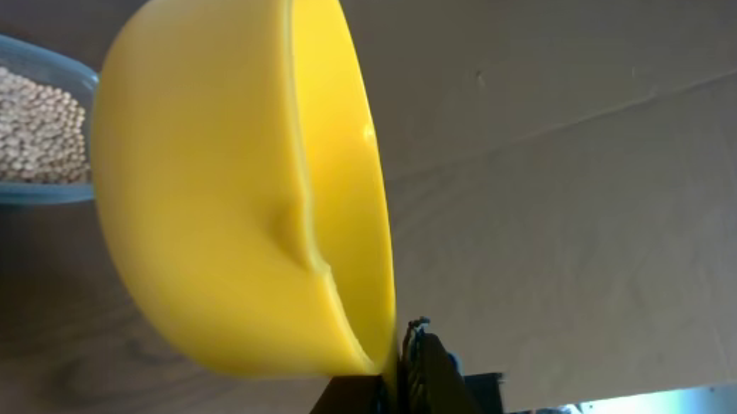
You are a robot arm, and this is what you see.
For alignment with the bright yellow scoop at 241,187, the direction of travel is left.
